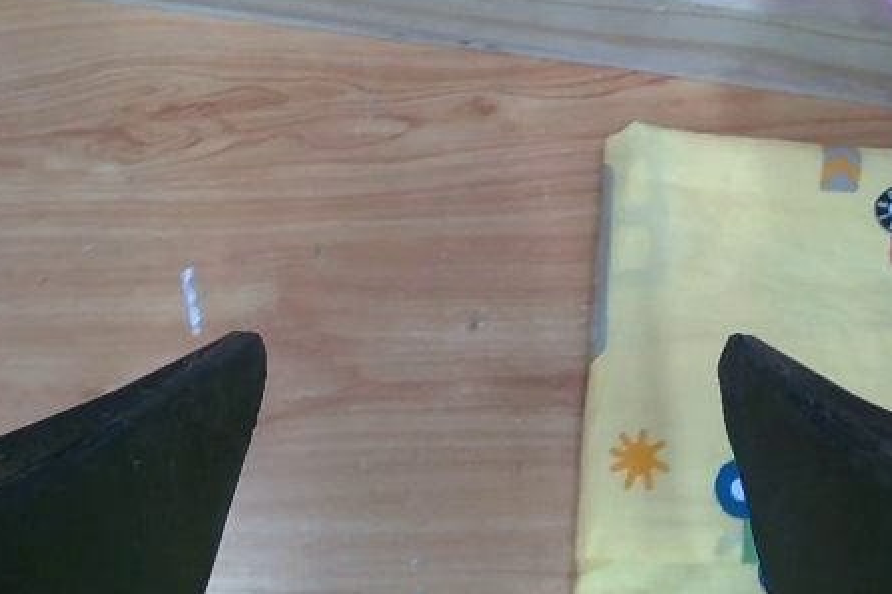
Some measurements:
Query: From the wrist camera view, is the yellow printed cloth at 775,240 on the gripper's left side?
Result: Nope
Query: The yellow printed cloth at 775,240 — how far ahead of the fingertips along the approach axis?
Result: 10.4 centimetres from the fingertips.
